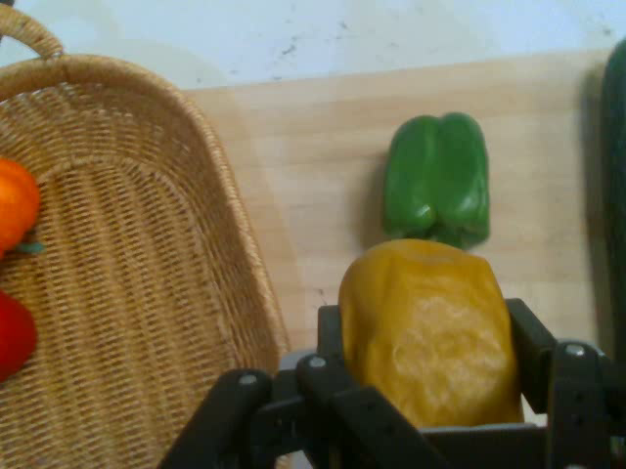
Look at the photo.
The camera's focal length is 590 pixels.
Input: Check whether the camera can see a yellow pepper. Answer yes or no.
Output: yes
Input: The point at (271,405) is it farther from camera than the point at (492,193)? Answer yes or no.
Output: no
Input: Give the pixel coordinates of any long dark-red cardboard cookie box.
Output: I can't see the long dark-red cardboard cookie box here.
